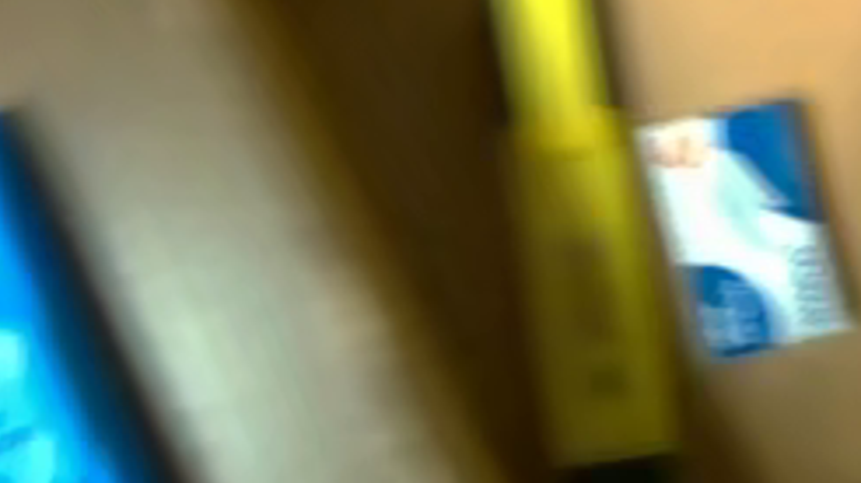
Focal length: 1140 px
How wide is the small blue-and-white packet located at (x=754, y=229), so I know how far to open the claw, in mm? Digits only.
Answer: 32
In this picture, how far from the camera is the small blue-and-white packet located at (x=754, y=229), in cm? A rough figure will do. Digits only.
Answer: 24
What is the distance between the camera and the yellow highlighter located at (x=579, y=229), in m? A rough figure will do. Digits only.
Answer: 0.24
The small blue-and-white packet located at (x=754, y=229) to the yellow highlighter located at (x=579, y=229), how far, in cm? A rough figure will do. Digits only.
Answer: 4
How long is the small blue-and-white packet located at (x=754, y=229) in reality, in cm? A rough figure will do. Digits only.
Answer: 5
